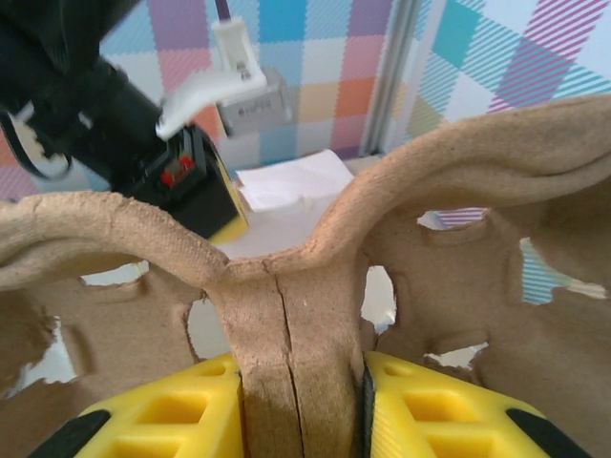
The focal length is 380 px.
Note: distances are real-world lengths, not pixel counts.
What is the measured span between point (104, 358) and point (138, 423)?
5.4cm

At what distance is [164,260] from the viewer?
7.0 centimetres

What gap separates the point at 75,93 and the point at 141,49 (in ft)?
1.571

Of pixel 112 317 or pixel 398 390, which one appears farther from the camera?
pixel 112 317

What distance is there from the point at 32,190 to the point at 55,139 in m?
0.623

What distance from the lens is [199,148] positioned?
0.224 m

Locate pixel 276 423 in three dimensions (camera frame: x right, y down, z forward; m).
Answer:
(-0.005, 0.038, 0.073)

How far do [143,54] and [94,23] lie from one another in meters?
0.508

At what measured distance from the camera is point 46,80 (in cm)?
18.0

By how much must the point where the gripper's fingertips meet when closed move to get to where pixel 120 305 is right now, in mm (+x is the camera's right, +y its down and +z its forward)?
(-50, -15, 7)

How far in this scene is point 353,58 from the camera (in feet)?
2.471

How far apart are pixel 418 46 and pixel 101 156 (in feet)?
2.259

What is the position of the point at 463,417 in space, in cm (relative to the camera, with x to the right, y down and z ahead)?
(2.9, 3.3, 6.6)

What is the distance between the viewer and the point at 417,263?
0.336ft

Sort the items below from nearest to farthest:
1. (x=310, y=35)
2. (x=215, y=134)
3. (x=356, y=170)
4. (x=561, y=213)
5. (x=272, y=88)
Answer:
(x=561, y=213)
(x=272, y=88)
(x=310, y=35)
(x=215, y=134)
(x=356, y=170)

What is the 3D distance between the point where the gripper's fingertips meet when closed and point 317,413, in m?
0.020

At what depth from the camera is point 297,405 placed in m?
0.073

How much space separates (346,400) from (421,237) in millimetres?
47

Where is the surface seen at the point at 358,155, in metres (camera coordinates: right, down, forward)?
(0.147, -0.193, 0.960)

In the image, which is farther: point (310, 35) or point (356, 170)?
point (356, 170)

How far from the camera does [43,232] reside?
2.81 inches

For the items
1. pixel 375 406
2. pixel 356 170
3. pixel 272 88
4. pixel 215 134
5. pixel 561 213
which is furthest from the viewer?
pixel 356 170

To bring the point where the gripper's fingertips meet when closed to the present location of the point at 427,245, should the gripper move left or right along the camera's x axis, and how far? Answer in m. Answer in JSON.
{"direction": "right", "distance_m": 0.032}

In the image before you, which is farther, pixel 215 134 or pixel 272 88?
pixel 215 134

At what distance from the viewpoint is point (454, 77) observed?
655mm

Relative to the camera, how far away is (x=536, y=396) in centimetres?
10.8

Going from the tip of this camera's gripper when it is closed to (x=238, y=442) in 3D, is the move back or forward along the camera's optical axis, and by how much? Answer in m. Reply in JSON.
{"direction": "back", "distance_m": 0.023}
